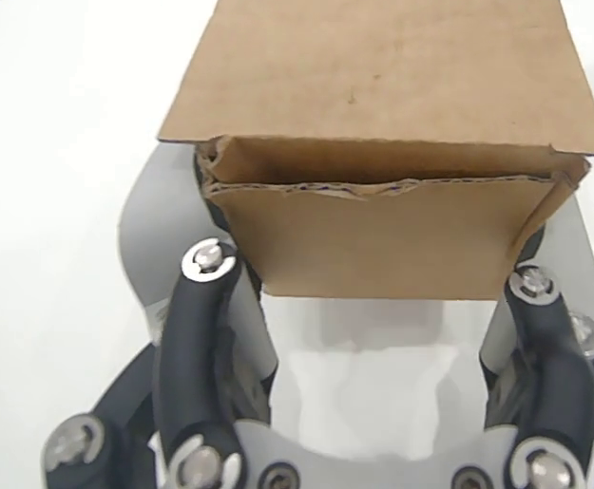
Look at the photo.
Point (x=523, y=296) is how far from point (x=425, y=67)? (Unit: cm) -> Roughly 5.0 centimetres in a straight line.
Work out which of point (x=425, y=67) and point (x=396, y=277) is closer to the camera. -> Pretty sure it's point (x=425, y=67).
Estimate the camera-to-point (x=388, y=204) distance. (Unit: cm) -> I'd estimate 9.3 centimetres.
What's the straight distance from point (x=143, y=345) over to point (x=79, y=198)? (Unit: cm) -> Around 8.0 centimetres.
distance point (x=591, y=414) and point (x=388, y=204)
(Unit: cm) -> About 5.0 centimetres, straight-line.
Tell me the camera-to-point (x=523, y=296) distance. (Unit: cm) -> The camera is 8.0 centimetres from point (x=523, y=296).
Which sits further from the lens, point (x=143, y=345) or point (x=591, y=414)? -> Point (x=143, y=345), by depth.
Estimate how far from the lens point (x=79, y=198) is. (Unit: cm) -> 22.5 centimetres or so.
